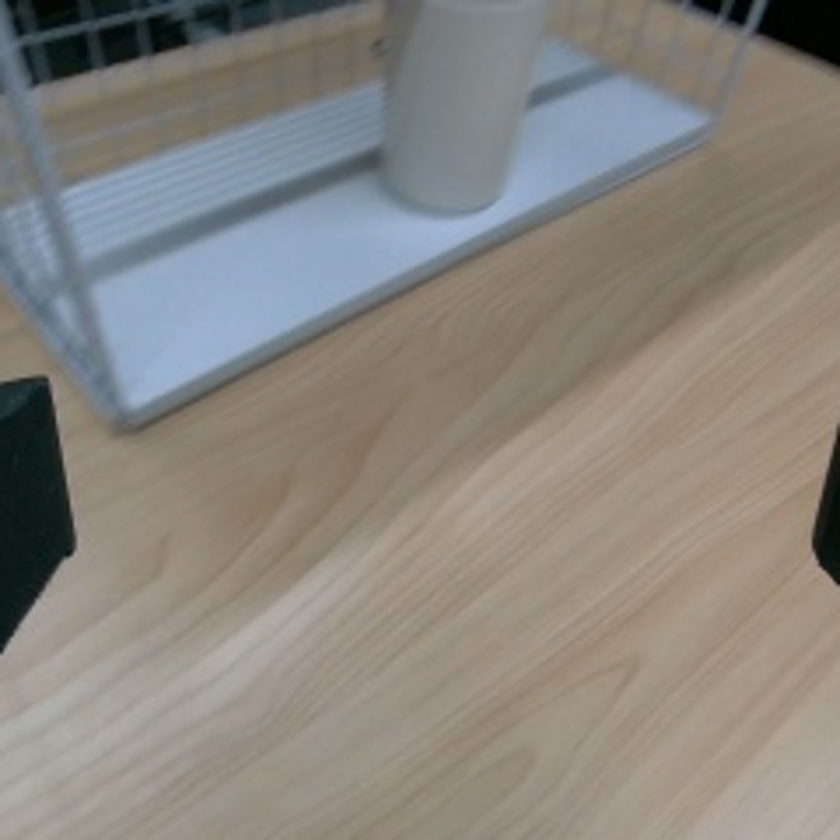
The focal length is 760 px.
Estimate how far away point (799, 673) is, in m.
0.248
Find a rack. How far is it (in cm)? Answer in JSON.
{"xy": [225, 299], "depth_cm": 32.8}
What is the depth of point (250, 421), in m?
0.303
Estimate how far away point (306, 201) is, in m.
0.377
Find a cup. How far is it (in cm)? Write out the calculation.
Location: (453, 96)
Edges: (383, 108), (526, 108)
Size in the image = 526 - 383 = 143 px
Real size ≈ 6.5 cm
Depth = focal length × real size / size in the image = 760 × 6.5 / 143 = 34.5 cm
